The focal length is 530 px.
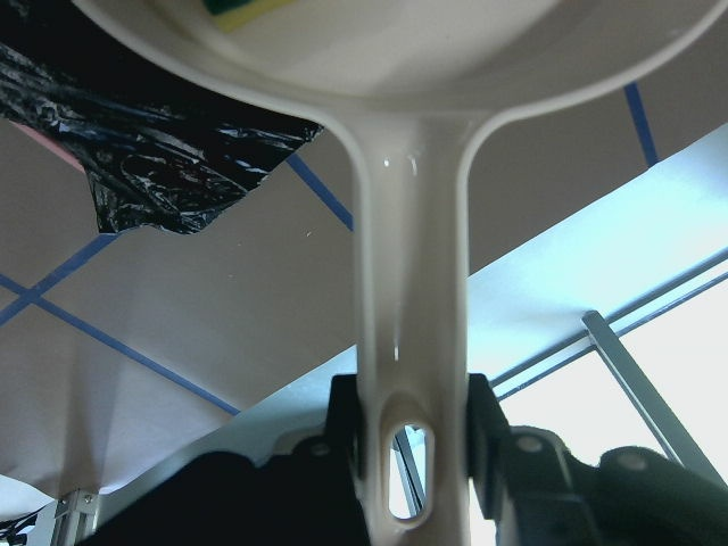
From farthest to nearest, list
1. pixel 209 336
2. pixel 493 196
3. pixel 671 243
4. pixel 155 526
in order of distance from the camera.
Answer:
pixel 671 243, pixel 209 336, pixel 493 196, pixel 155 526

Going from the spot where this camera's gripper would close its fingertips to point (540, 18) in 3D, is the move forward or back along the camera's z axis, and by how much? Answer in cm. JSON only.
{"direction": "forward", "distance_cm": 2.8}

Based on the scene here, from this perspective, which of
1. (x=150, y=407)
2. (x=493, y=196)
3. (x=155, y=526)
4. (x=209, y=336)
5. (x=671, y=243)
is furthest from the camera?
(x=671, y=243)

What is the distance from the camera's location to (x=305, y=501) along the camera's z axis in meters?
0.086

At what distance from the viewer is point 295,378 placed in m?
0.547

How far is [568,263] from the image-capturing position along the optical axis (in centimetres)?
171.9

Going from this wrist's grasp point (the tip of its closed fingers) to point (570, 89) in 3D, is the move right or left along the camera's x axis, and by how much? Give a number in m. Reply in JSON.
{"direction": "right", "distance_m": 0.046}

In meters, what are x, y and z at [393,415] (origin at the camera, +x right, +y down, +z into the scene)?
(0.005, 0.039, 0.146)

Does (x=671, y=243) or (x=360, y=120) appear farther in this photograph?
(x=671, y=243)

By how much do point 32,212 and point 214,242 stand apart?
0.415 ft

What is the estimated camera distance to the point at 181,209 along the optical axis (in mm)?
284

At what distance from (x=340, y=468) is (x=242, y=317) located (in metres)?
0.394

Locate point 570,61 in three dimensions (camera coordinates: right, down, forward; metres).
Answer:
(0.068, -0.072, 0.183)

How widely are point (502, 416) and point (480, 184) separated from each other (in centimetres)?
33.6

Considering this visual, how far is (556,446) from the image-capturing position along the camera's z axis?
0.360ft

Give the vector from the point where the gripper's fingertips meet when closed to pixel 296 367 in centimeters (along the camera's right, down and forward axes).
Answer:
(-8.9, 5.8, 37.8)

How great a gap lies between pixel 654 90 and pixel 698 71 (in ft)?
0.121

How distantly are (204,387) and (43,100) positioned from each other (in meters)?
0.351

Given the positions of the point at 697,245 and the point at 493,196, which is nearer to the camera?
the point at 493,196

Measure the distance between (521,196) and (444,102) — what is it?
327 millimetres

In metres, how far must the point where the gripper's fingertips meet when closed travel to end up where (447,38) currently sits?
0.126

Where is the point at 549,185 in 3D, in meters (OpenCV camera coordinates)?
(0.152, -0.074, 0.457)

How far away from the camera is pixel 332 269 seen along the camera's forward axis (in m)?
0.464

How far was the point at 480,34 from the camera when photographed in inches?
7.43

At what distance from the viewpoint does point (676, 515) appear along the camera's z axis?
0.090 meters

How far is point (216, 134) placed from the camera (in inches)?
10.44

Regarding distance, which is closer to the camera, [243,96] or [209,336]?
[243,96]
